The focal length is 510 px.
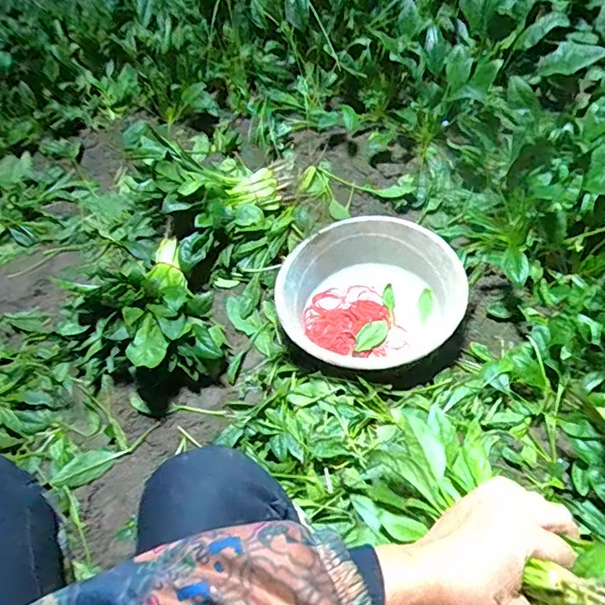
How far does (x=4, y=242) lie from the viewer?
3.308 ft

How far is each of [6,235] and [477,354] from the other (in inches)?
35.83

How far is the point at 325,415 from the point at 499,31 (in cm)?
87.9

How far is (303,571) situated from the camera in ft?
1.036

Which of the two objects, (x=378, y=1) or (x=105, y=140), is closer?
(x=378, y=1)

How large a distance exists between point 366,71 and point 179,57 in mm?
412

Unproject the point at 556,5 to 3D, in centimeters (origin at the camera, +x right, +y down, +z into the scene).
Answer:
(54.0, -63.1, 107.8)

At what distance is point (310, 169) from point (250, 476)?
0.775 meters

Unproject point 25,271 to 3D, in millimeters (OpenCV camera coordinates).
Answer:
(-548, -62, 1004)

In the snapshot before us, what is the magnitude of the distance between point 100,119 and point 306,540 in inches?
45.99

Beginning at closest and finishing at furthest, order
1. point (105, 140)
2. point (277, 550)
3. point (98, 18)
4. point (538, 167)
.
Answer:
point (277, 550), point (538, 167), point (105, 140), point (98, 18)

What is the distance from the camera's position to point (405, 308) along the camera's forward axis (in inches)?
34.64

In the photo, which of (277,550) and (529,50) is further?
(529,50)

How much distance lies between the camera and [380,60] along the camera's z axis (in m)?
1.060

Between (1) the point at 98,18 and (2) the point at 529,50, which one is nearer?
(2) the point at 529,50

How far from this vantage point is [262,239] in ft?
3.079

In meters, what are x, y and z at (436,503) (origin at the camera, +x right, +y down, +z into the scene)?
(0.117, 0.176, 0.445)

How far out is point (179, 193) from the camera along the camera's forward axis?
0.856 metres

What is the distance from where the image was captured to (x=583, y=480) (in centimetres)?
68.5

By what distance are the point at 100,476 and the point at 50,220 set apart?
1.787 feet

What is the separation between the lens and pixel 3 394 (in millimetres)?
858

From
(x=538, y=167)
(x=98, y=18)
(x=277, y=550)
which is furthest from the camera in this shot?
(x=98, y=18)

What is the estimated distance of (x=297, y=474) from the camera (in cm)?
73.8
